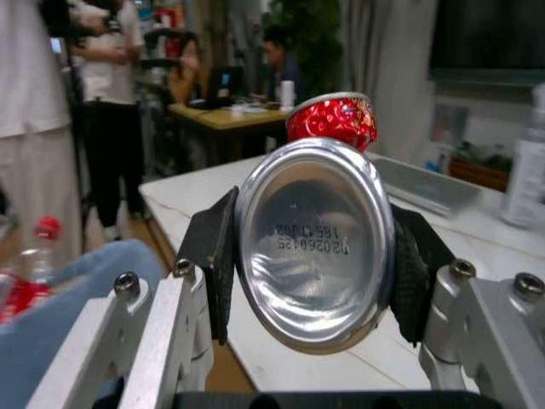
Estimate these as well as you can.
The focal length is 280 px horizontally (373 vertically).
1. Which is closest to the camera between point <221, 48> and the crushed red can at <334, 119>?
the crushed red can at <334, 119>
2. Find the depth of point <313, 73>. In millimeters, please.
It's about 2851 mm away.
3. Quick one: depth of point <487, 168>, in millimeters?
I'd say 1833 mm.
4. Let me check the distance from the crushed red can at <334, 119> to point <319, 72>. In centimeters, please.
299.7 cm
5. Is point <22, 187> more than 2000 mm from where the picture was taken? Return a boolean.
false
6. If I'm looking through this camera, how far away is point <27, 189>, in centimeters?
About 106.6 cm.
